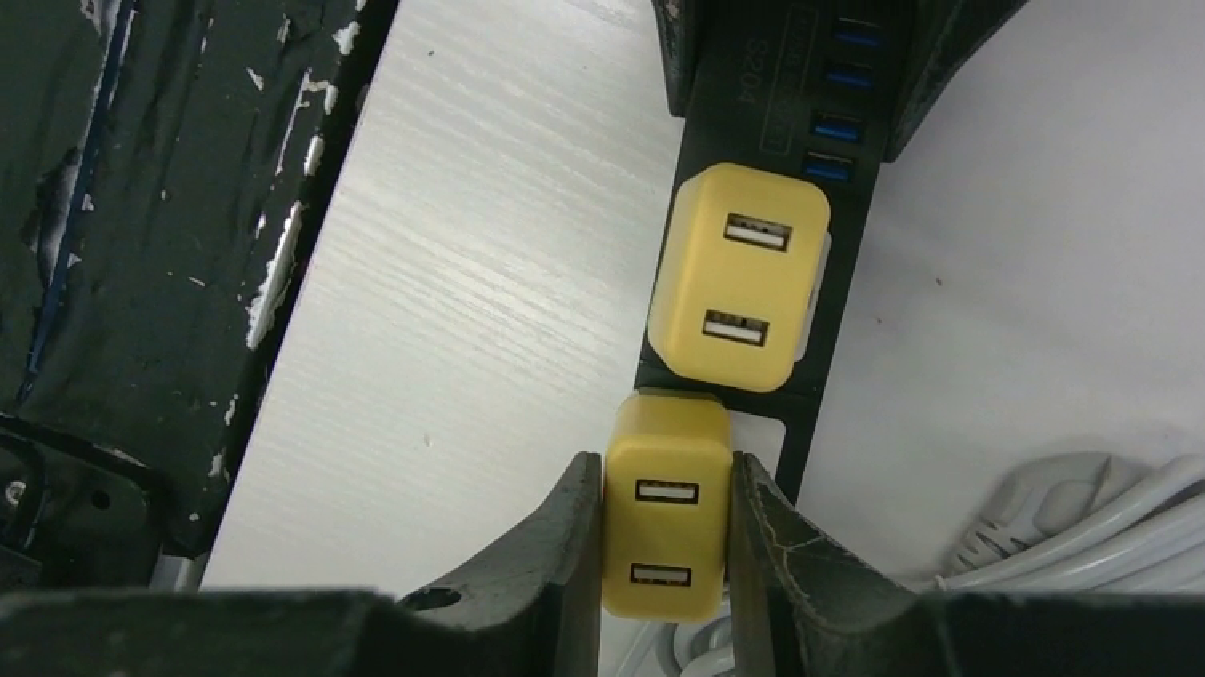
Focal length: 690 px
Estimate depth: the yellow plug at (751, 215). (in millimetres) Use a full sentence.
The distance from the camera to the yellow plug at (751, 215) is 125 millimetres.
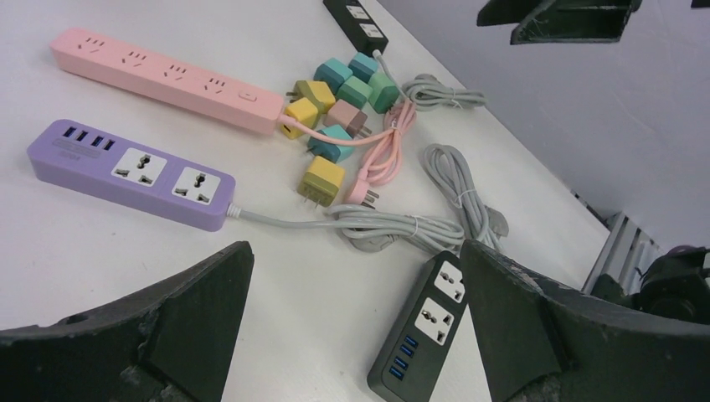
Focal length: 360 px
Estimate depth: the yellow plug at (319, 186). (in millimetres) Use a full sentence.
The distance from the camera to the yellow plug at (319, 186) is 394 millimetres.
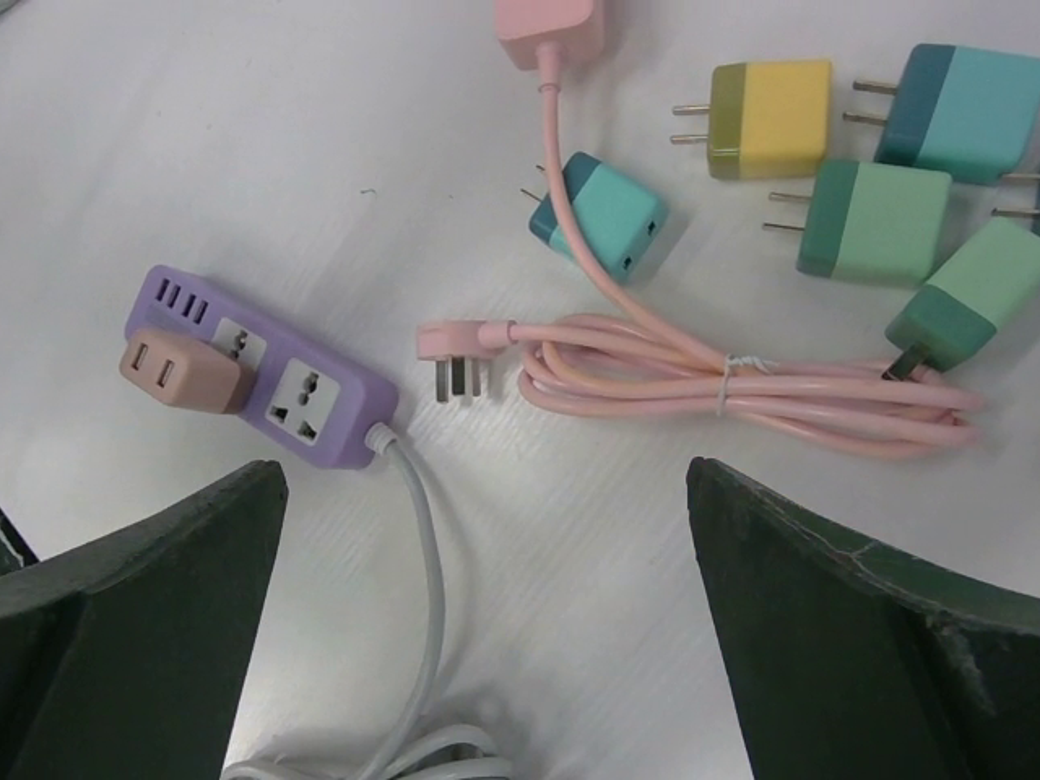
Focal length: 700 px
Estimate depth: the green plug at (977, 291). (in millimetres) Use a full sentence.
The distance from the camera to the green plug at (977, 291) is 232 millimetres.
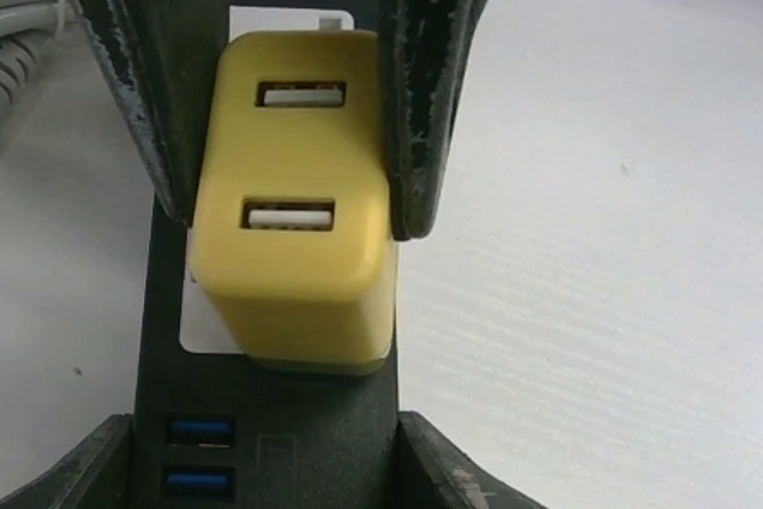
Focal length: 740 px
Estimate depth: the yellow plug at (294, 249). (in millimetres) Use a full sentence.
The distance from the camera to the yellow plug at (294, 249) is 95 millimetres.
